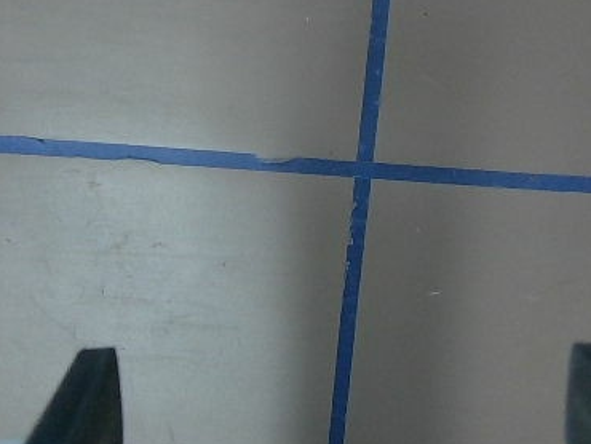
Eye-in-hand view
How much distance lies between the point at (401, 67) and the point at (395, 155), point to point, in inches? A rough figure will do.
2 in.
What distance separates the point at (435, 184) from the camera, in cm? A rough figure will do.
44 cm.
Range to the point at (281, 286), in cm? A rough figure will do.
45 cm.
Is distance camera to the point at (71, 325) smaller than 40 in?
Yep.
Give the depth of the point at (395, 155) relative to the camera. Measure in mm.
438 mm.
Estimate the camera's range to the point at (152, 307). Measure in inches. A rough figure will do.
18 in.
